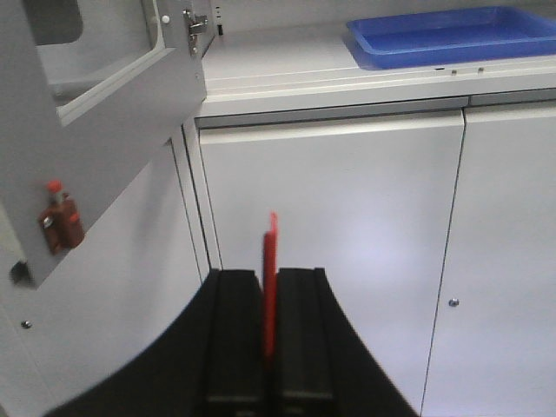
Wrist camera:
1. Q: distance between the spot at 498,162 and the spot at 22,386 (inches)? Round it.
45 in
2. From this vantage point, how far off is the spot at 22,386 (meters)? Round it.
1.03 m
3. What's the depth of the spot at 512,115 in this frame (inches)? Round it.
26 in
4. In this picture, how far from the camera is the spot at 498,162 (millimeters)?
701 mm
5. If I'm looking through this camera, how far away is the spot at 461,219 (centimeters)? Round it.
76 cm
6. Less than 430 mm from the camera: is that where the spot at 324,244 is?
nope
